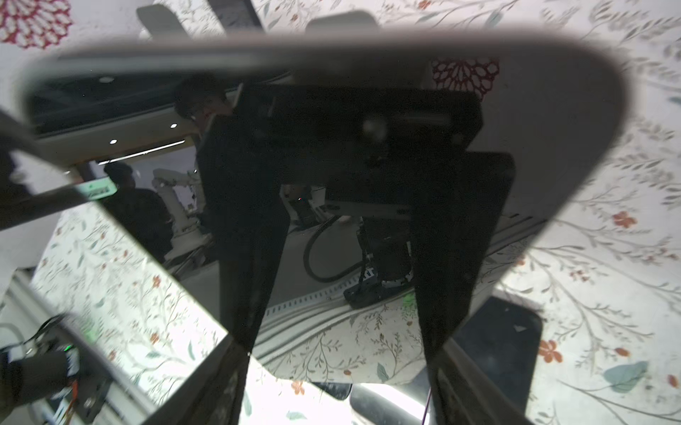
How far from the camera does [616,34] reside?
24.0 centimetres

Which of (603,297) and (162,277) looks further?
(162,277)

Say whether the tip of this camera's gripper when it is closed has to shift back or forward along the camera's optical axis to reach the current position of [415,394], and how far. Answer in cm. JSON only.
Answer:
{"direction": "forward", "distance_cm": 13.3}

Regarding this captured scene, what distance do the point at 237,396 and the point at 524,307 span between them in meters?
0.238

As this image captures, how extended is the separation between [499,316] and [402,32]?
1.110 feet

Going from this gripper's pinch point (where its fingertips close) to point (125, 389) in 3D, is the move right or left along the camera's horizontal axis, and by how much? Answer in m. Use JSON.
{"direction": "left", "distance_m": 0.319}

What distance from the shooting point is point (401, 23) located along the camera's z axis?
12.85 inches

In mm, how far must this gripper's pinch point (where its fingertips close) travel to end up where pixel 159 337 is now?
396

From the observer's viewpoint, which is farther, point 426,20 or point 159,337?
point 159,337

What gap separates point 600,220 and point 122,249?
2.158 feet

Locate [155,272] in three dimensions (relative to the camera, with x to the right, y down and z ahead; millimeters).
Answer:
(-294, 100, 383)

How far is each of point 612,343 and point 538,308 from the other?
0.170 ft

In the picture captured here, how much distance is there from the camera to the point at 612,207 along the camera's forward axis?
0.213 metres

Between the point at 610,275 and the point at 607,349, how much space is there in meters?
0.057

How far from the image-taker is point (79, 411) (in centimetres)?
36.6

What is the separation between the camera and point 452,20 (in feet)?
0.992

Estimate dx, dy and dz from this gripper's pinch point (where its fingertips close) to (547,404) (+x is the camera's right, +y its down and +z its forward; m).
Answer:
(0.178, 0.107, 0.107)

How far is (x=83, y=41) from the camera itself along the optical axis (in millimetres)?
531

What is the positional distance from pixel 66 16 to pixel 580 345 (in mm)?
969

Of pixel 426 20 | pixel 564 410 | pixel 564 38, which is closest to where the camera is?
pixel 564 410

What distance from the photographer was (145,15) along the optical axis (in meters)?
0.293

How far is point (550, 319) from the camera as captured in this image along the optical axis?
0.694ft

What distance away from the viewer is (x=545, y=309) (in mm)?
214

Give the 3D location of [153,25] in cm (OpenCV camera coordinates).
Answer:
(-23.3, -21.4, 30.0)

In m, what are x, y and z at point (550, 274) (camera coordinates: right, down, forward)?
(0.195, 0.059, 0.218)

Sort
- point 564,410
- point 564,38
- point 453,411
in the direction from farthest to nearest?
point 564,38 > point 564,410 > point 453,411

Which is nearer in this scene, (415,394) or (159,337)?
(415,394)
